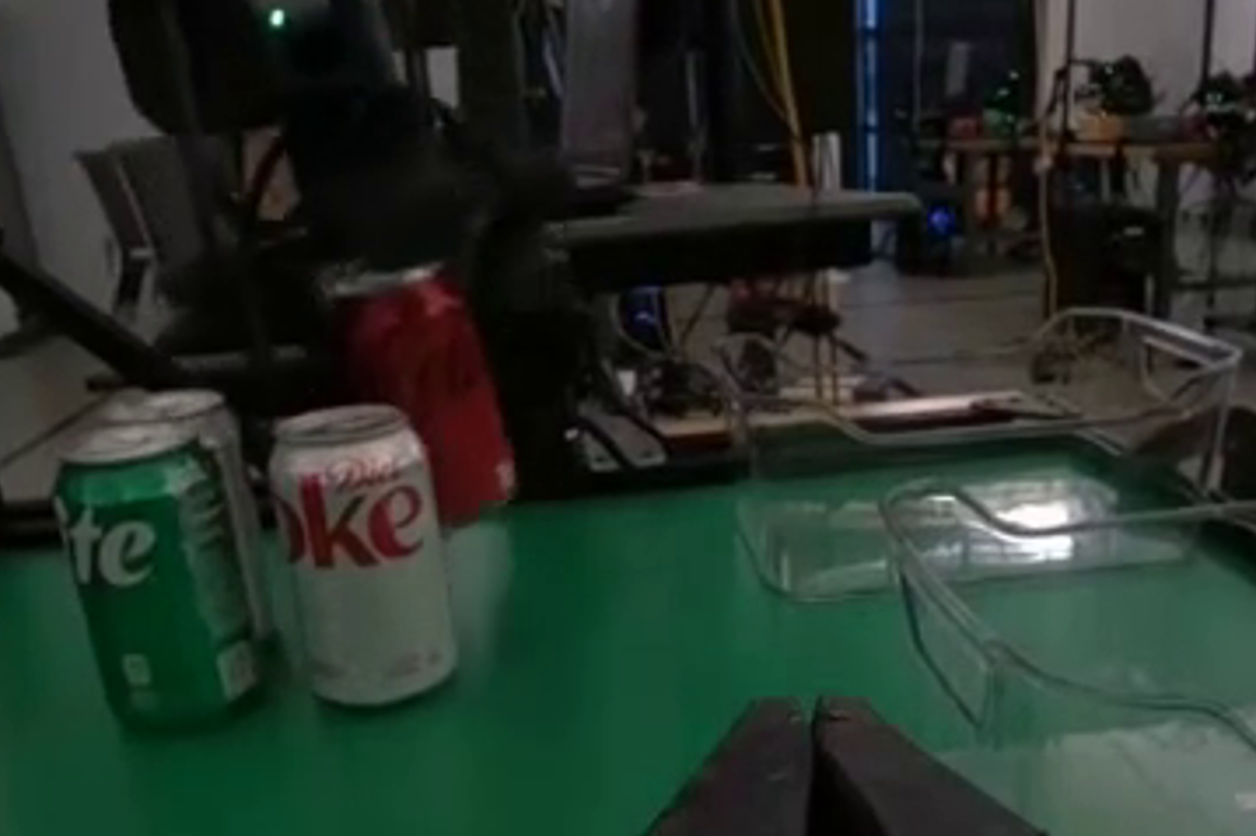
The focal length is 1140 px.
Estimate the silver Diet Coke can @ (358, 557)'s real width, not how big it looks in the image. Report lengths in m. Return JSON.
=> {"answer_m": 0.06}
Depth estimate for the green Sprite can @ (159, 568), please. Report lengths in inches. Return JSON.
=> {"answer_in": 18}
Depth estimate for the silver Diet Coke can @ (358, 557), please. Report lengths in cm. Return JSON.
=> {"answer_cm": 46}
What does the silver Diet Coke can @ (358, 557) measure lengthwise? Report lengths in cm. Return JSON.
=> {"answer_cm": 13}
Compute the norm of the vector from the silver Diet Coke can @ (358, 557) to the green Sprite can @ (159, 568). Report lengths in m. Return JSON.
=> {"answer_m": 0.08}
